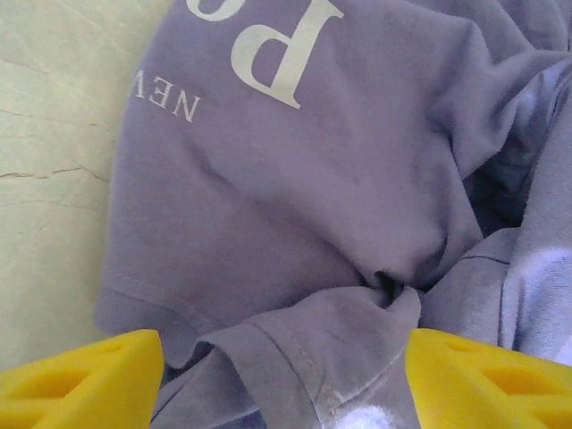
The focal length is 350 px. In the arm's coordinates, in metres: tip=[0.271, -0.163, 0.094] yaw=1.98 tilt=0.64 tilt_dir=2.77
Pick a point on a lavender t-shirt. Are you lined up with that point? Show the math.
Lavender t-shirt: at (339, 196)
Going straight down, the gripper lands at: (216, 299)
Offset right in the picture ≈ 0.050 m
Offset up in the picture ≈ 0.043 m
Picture right, in the arm's axes = (cos(yaw), sin(yaw)) = (cos(1.98), sin(1.98)) = (-0.398, 0.917)
Picture up, in the arm's axes = (-sin(yaw), cos(yaw)) = (-0.917, -0.398)
Move = offset right × picture right + offset up × picture up = 0.050 × (-0.398, 0.917) + 0.043 × (-0.917, -0.398) = (-0.059, 0.029) m
Target = tip + move = (0.271, -0.163) + (-0.059, 0.029) = (0.212, -0.134) m
Length of the move = √((-0.059)² + 0.029²) = 0.066 m
Lined up (within 0.02 m)? 0.066 ≥ 0.02, so no
